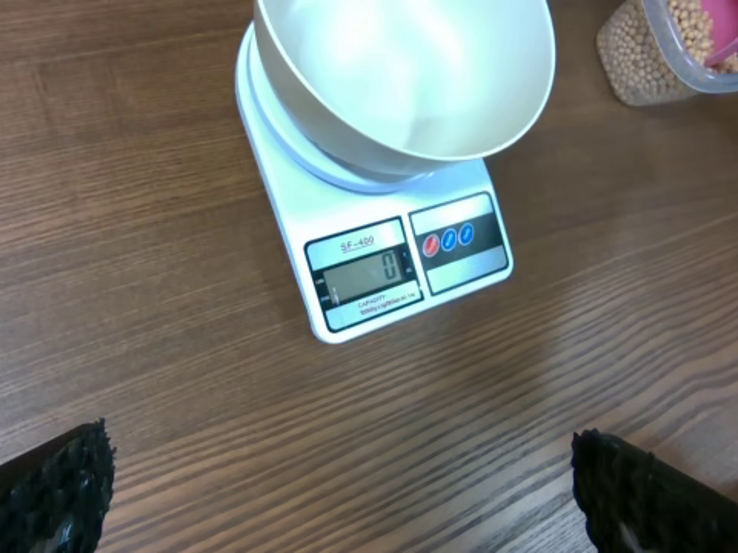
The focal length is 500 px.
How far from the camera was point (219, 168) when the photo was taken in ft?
0.978

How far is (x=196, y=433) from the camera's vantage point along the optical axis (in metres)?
0.267

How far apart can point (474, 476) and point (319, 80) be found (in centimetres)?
26.6

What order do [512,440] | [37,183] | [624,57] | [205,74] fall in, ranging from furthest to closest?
[624,57], [512,440], [205,74], [37,183]

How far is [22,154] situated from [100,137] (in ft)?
0.131

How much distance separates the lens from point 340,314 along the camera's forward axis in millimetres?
293

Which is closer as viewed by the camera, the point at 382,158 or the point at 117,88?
the point at 382,158

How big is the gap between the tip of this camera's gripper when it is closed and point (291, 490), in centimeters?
20.9

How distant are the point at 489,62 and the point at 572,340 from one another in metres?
0.208

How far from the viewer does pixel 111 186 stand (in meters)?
0.274

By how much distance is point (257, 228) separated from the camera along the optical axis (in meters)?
0.300

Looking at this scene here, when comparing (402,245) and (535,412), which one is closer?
(402,245)

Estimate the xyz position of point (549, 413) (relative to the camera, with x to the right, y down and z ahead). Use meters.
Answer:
(0.128, 0.098, 0.357)

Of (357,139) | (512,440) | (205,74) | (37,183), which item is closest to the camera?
(357,139)

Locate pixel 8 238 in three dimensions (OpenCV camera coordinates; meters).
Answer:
(-0.186, -0.019, 0.250)

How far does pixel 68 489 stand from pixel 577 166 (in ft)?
1.367

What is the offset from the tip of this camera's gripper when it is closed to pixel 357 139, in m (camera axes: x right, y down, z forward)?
(-0.002, -0.096, 0.131)

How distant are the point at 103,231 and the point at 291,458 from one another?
16.5 centimetres

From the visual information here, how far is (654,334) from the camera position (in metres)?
0.411

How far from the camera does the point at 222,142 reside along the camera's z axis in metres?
0.302

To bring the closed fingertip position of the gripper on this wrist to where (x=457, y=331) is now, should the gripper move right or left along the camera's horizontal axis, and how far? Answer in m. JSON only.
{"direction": "right", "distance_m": 0.063}

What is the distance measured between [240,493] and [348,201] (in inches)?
6.95

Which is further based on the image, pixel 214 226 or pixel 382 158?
pixel 214 226

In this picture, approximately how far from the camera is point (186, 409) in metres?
0.267

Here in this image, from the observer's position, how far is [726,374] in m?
0.435

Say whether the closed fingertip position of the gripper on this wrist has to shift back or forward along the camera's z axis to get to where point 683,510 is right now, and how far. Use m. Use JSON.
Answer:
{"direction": "back", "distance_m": 0.025}

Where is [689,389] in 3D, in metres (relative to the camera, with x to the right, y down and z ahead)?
(0.264, 0.093, 0.415)
